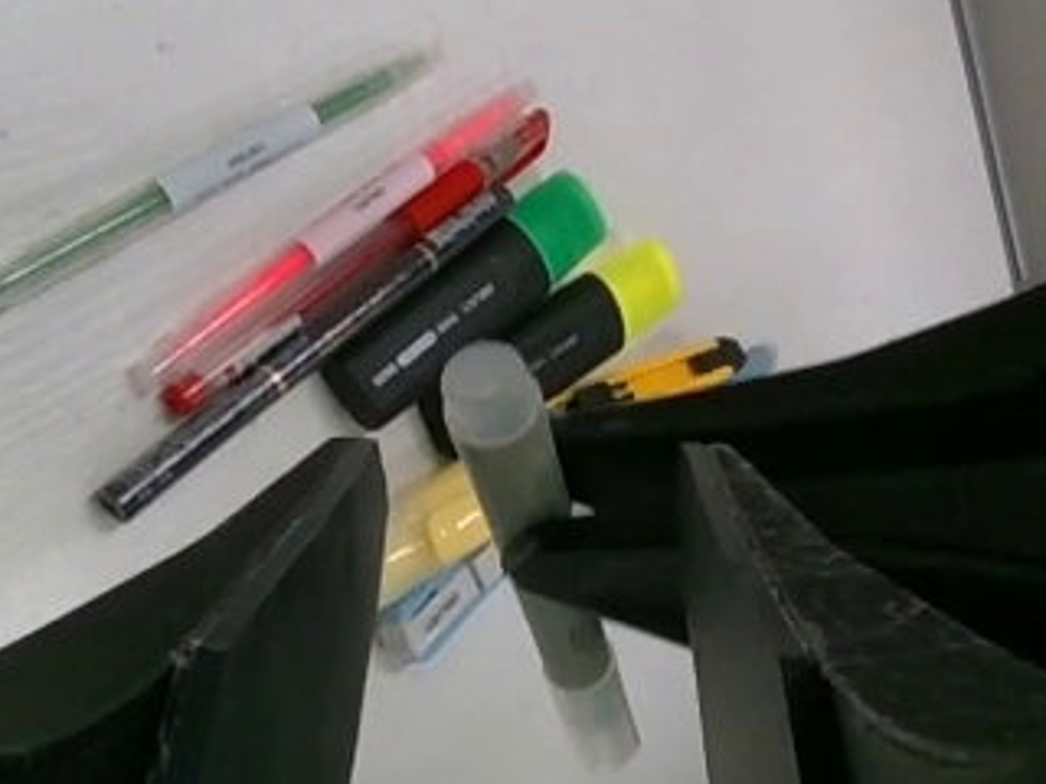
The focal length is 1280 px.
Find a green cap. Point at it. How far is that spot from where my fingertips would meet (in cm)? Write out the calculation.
Where the fingertips would meet: at (527, 465), depth ≈ 14.9 cm
Green cap: at (557, 217), depth ≈ 37.6 cm
Forward = object depth - fingertip depth = 37.6 - 14.9 = 22.7 cm
Right of the fingertips ≈ 0.0 cm
Down from the fingertips ≈ -4.8 cm
Straight-line distance = sqrt(forward^2 + right^2 + down^2) = sqrt(22.7^2 + 0.0^2 + (-4.8)^2) = 23.2 cm
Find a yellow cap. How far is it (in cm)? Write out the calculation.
Pixel: (645, 282)
Opposite edges: (624, 248), (659, 319)
Size in the image = sqrt((659 - 624)^2 + (319 - 248)^2) = 79 px
Actual size ≈ 2.5 cm
Distance = focal length * actual size / size in the image = 1280 * 2.5 / 79 = 40.5 cm
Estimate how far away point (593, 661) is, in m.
0.20
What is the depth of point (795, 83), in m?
0.51
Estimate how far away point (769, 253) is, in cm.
48.9
